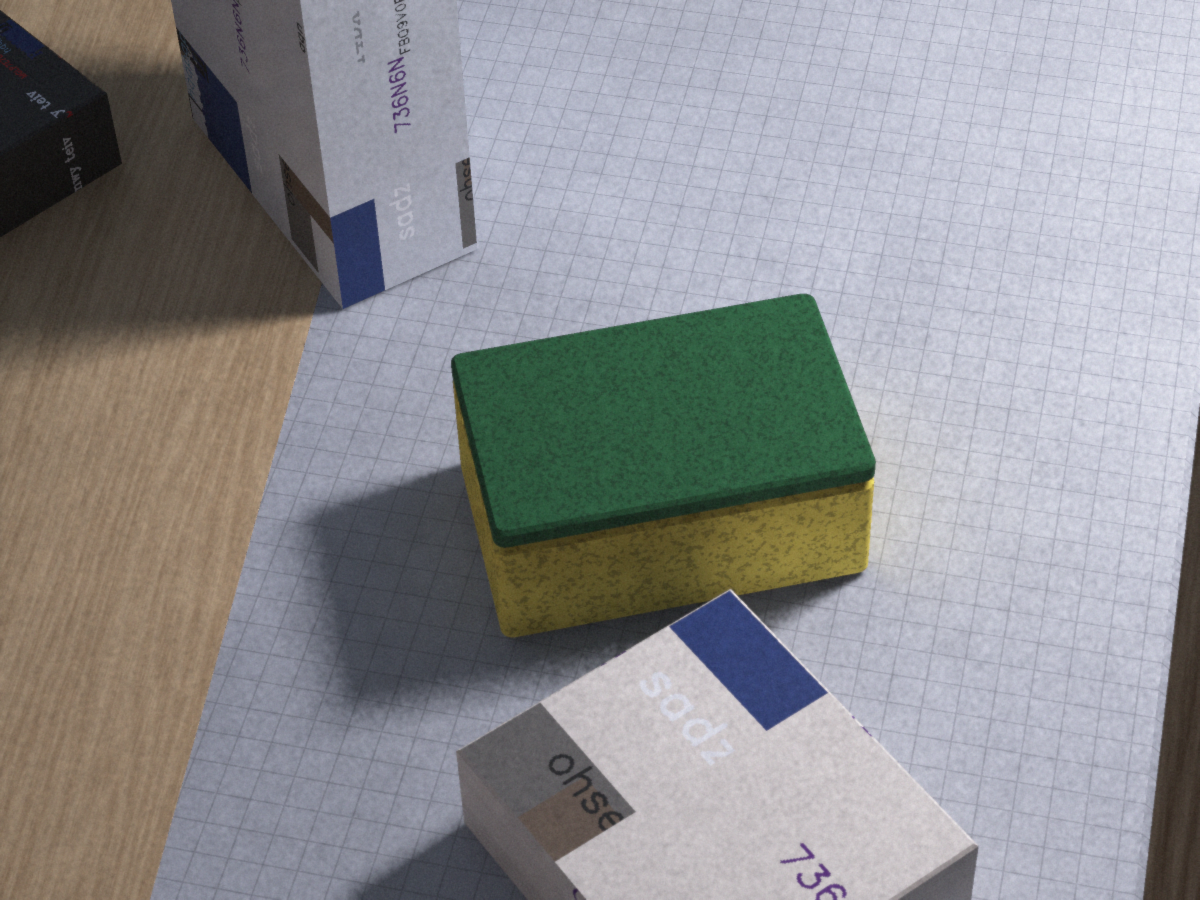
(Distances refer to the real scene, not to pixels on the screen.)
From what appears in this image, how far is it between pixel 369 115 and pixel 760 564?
0.150m

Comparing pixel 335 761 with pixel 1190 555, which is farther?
pixel 1190 555

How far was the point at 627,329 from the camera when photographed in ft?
2.187

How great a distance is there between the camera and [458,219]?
731 millimetres

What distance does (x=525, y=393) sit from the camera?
0.654 m

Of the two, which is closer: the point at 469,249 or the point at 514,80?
the point at 469,249

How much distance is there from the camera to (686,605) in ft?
2.172

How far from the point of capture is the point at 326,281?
73.2 cm

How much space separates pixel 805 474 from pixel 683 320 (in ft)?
0.187

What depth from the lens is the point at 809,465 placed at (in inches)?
25.06

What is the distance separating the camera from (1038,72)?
78.6 cm

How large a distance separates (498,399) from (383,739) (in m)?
0.085

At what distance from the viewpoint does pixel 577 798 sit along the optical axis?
59.1 cm

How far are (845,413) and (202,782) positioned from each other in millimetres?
172

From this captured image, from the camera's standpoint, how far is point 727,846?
0.582m

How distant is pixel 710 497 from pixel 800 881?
3.89 inches

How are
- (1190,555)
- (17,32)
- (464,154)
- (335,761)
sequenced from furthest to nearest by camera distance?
(1190,555) → (17,32) → (464,154) → (335,761)

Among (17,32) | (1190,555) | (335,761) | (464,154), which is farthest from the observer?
(1190,555)

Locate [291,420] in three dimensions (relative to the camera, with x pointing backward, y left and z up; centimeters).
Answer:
(-70.5, 7.9, 0.8)

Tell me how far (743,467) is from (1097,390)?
118 mm

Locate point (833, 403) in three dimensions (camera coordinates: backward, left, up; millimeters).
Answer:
(-649, -55, 11)

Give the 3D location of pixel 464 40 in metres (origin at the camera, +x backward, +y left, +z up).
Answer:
(-0.802, 0.040, 0.119)
